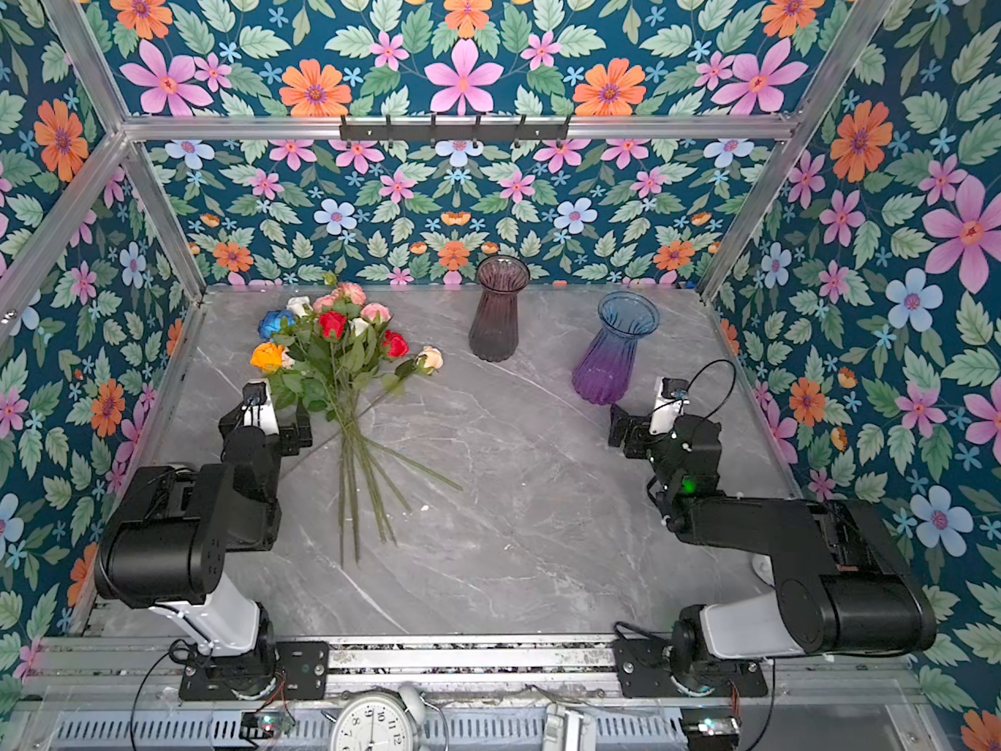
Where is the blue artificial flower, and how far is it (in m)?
(270, 326), 1.037 m
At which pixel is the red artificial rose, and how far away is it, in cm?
(330, 322), 104.4 cm
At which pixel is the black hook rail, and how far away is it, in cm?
(523, 131), 91.9 cm
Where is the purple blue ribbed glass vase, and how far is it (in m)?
(603, 374), 0.967 m
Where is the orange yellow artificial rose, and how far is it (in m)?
(268, 357), 1.049 m
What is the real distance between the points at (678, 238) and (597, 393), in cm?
42.2
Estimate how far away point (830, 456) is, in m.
0.907
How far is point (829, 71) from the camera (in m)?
0.863
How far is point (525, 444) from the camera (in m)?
0.979
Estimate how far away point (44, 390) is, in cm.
80.1
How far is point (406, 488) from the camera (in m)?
0.931
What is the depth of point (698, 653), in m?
0.663
